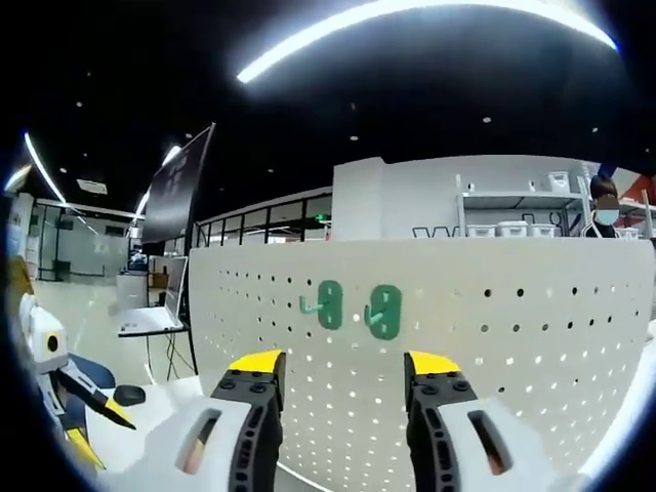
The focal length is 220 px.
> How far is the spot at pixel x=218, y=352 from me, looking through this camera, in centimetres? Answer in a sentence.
The spot at pixel x=218, y=352 is at a depth of 30.0 cm.
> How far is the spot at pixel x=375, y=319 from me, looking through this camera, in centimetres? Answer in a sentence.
The spot at pixel x=375, y=319 is at a depth of 16.6 cm.
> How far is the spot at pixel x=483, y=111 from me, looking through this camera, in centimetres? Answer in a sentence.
The spot at pixel x=483, y=111 is at a depth of 155.0 cm.
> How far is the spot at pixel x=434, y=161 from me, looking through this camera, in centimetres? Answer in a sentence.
The spot at pixel x=434, y=161 is at a depth of 250.5 cm.
